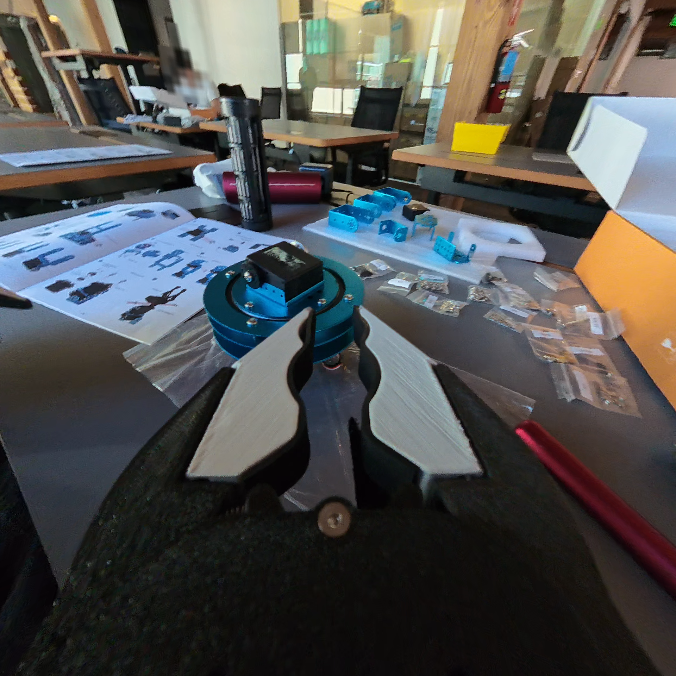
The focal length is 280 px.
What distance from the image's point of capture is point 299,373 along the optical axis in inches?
3.98

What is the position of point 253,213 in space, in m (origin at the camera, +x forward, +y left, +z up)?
(0.483, 0.144, 0.211)

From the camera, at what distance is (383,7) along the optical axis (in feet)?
11.21

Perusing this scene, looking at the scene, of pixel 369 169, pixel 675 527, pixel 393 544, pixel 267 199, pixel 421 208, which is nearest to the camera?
pixel 393 544

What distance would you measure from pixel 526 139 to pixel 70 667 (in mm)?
5225

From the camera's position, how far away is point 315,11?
382.5 cm

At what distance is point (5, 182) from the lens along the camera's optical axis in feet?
2.36

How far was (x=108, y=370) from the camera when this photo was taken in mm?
247

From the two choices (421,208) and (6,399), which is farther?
(421,208)

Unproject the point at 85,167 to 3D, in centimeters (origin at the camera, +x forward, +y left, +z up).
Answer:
(82.2, 73.1, 49.5)

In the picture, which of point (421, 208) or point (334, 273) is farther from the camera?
point (421, 208)

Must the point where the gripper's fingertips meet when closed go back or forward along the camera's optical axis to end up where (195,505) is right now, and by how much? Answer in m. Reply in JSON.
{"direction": "back", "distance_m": 0.095}

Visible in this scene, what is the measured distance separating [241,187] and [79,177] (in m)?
0.72

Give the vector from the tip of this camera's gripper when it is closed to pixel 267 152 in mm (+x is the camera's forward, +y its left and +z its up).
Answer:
(1643, 446, 1158)

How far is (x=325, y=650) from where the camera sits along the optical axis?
0.124ft

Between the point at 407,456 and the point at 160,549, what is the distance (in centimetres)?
5.2

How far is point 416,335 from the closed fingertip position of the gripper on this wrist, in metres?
0.17

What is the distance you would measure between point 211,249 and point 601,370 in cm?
50.0

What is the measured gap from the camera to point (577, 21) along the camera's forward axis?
3515 mm

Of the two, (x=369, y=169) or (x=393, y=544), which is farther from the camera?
(x=369, y=169)

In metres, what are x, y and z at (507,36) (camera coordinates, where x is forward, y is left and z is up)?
(1.865, -1.117, 1.983)

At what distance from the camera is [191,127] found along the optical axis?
2.29 m

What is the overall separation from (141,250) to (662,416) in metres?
0.61

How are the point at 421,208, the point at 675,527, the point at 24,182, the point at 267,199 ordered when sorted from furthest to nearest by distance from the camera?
the point at 24,182, the point at 421,208, the point at 267,199, the point at 675,527

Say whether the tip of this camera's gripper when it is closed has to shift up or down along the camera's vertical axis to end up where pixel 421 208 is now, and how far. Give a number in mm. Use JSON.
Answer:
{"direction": "up", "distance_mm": 233}

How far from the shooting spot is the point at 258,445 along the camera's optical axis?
6.9cm

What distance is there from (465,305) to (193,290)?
330 mm
